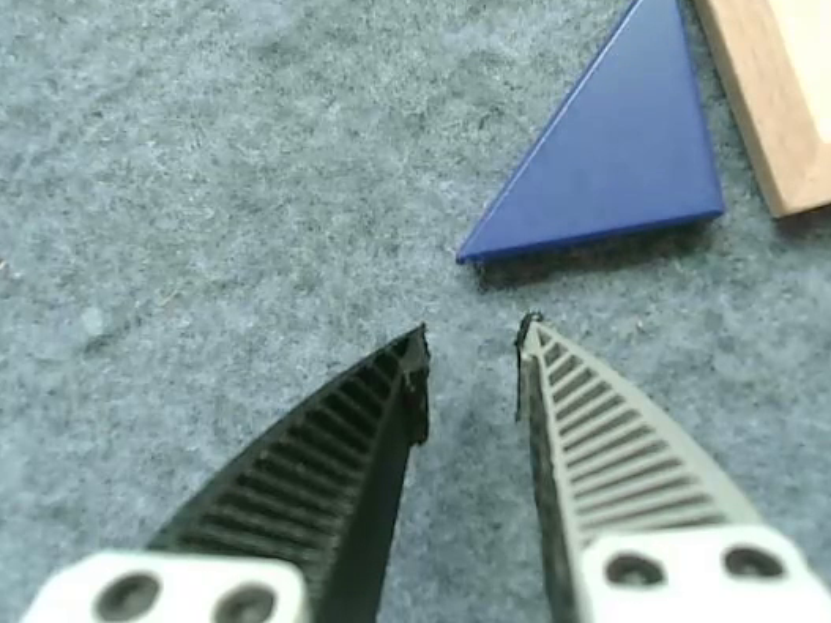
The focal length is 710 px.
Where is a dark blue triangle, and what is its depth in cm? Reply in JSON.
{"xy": [612, 149], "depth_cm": 12.6}
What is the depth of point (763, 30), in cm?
12.5
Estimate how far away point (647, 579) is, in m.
0.075
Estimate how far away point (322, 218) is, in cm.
14.2
